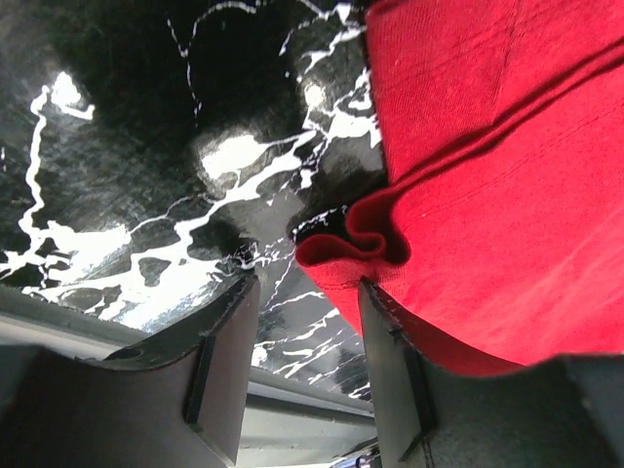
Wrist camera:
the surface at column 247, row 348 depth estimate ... 12.5 cm.
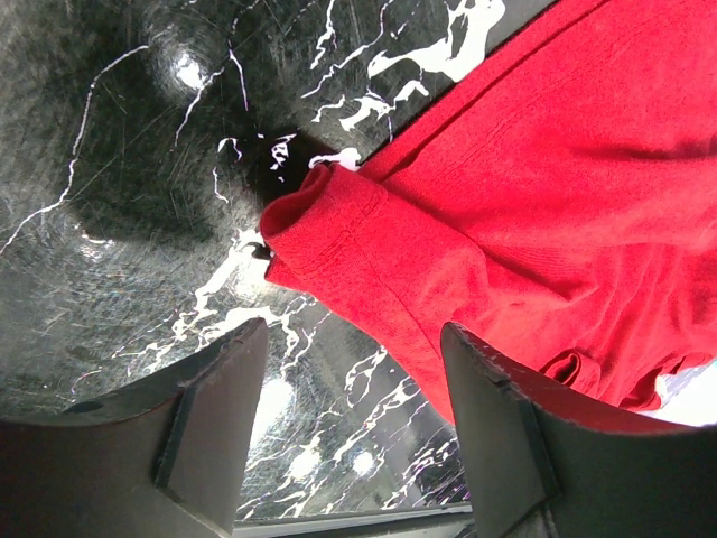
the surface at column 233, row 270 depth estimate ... 16.9 cm.
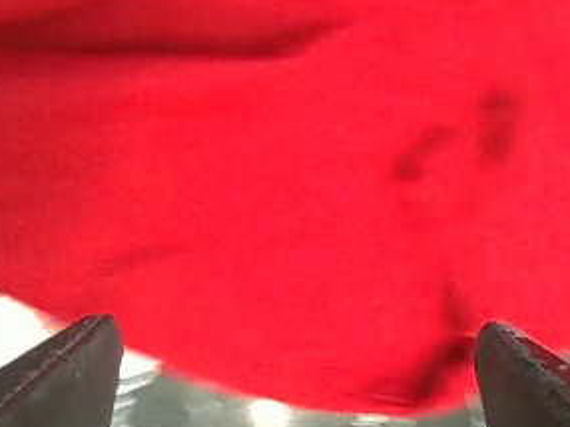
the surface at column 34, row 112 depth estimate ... 25.0 cm.
